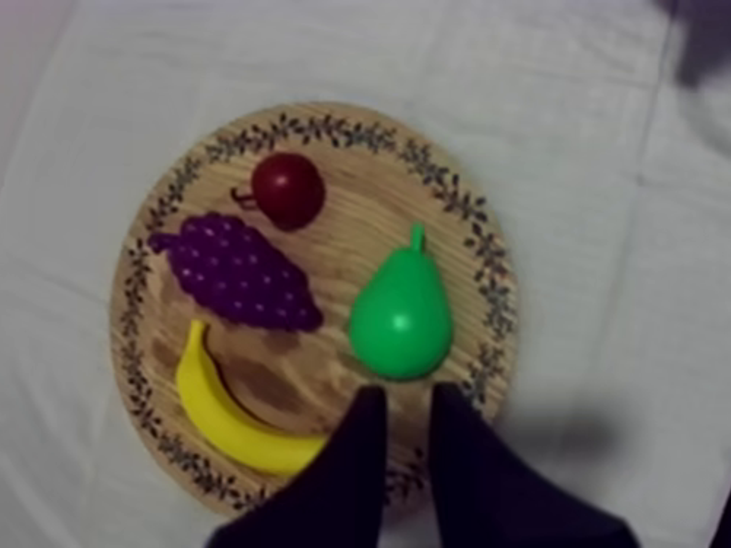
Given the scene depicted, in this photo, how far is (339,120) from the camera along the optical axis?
1.372 feet

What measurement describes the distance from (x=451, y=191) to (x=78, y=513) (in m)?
0.443

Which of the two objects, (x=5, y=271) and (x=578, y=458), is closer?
(x=578, y=458)

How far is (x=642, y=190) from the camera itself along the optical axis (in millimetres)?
366

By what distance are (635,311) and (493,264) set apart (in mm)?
105

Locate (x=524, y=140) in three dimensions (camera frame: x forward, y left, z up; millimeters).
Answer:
(393, -115, 98)

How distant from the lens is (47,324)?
1.581 ft

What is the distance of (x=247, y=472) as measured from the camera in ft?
1.316

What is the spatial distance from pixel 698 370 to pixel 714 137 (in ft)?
0.575

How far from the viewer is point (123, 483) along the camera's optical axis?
44.1 cm

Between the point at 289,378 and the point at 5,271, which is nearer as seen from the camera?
the point at 289,378

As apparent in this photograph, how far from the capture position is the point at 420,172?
397mm

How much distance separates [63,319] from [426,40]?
409 mm

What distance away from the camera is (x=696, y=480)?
32.7 centimetres

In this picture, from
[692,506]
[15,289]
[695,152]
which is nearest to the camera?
[692,506]

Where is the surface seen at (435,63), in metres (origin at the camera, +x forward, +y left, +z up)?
(0.419, -0.053, 0.166)

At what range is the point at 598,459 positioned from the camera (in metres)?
0.349

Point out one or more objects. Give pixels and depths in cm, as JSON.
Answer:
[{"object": "wooden board", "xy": [366, 216], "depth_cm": 41.1}, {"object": "pear", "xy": [401, 321], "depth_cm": 33.4}]
